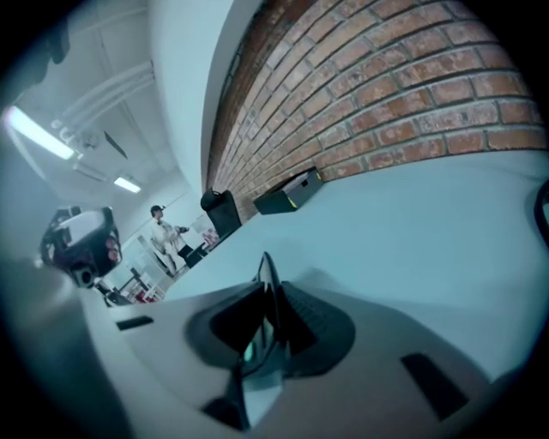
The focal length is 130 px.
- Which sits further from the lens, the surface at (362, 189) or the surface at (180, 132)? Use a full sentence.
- In terms of distance to the camera, between the surface at (180, 132) and the surface at (362, 189) the larger belongs to the surface at (180, 132).
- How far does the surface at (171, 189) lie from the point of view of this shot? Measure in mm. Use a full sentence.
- The surface at (171, 189) sits 3657 mm from the camera.
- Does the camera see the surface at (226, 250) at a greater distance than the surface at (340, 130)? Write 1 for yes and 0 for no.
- 1
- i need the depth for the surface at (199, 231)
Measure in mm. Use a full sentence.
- From where the picture was taken, the surface at (199, 231) is about 2266 mm away.
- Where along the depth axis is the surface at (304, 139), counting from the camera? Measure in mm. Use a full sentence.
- The surface at (304, 139) has a depth from the camera of 432 mm.
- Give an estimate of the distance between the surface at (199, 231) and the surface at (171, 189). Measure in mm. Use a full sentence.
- The distance of the surface at (199, 231) from the surface at (171, 189) is about 2821 mm.
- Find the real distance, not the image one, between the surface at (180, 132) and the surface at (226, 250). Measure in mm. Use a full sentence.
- A string stretched from the surface at (180, 132) to the surface at (226, 250) would measure 1520 mm.
